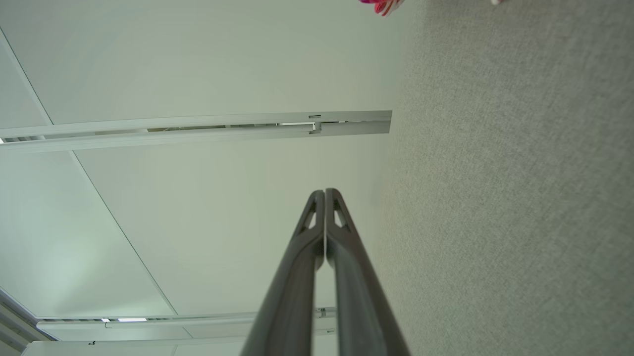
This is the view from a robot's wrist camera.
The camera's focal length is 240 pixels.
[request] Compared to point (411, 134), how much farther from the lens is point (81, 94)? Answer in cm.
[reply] Roughly 36.0 centimetres.
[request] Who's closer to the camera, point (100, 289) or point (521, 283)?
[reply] Point (521, 283).
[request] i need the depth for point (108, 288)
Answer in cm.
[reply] Roughly 115.5 centimetres.
